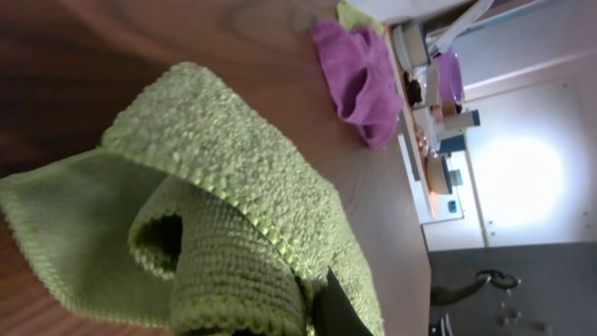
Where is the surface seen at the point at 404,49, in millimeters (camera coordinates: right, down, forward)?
(407, -467, 1188)

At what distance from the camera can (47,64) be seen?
13.1 cm

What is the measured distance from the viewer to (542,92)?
3.126 m

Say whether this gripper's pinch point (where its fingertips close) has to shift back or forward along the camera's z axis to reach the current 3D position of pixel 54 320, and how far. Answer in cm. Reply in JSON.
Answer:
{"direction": "forward", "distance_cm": 2.1}

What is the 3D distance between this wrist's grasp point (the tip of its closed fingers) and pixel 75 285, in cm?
9.0

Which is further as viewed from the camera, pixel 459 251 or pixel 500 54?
pixel 459 251

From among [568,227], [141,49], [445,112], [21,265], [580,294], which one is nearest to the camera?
[21,265]

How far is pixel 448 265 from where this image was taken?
132.29 inches

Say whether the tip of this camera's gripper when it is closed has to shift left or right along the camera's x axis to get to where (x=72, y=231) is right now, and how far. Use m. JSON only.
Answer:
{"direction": "left", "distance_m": 0.088}

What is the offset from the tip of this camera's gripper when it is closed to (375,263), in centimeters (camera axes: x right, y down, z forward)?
(11.8, 11.6, 38.2)

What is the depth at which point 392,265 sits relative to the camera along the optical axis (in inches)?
22.03

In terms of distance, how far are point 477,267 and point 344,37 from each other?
3.556 m

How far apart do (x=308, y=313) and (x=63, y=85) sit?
14.5 cm

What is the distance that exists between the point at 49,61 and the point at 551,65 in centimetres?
411.6

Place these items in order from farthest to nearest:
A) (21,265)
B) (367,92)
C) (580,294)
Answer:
(580,294), (367,92), (21,265)

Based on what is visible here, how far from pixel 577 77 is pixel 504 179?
121.0 cm

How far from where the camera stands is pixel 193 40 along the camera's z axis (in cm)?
21.6

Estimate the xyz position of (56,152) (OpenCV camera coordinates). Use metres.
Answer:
(-0.104, -0.007, 0.128)

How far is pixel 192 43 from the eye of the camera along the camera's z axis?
214mm

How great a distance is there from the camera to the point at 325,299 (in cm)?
6.8

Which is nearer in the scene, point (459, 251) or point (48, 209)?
point (48, 209)

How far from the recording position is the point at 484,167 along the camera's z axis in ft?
11.089

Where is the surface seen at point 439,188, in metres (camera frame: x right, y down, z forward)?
(0.584, 0.082, 1.271)

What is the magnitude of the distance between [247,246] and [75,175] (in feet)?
0.303

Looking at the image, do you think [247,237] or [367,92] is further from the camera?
[367,92]

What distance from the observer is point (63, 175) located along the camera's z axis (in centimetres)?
11.7

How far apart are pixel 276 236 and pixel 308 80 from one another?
1.087 ft
